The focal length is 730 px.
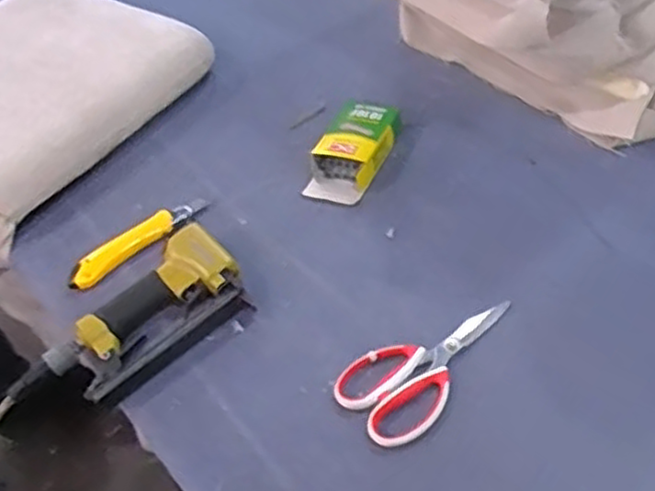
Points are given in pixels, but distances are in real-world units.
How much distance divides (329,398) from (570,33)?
0.499 m

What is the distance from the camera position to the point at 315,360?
737 mm

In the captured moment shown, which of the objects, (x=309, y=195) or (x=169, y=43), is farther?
(x=169, y=43)

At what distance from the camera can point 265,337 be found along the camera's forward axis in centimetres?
77.1

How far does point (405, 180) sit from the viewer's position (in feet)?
2.997

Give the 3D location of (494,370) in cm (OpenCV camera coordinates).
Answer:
(15.8, 11.8, 68.2)

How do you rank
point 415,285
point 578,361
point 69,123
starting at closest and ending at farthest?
point 578,361 < point 415,285 < point 69,123

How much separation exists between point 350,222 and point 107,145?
0.380 m

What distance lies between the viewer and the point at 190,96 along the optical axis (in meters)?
1.097

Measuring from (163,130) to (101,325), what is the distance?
1.183 ft

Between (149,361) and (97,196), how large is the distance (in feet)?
1.025

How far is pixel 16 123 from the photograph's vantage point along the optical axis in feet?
3.426

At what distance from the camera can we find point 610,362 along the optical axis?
66.9 cm

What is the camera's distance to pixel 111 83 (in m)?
1.046

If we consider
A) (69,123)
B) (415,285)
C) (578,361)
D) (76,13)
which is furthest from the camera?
(76,13)

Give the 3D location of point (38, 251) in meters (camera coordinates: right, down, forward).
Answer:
(-0.370, 0.008, 0.967)

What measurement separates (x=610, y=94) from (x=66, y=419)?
4.257 feet

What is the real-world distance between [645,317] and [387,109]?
0.446m

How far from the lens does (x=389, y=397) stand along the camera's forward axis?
2.239ft

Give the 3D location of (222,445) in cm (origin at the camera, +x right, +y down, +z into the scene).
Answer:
(-9.8, 18.8, 69.8)

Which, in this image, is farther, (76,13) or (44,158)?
(76,13)

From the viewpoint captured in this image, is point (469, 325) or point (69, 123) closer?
point (469, 325)

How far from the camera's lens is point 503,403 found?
66.0cm
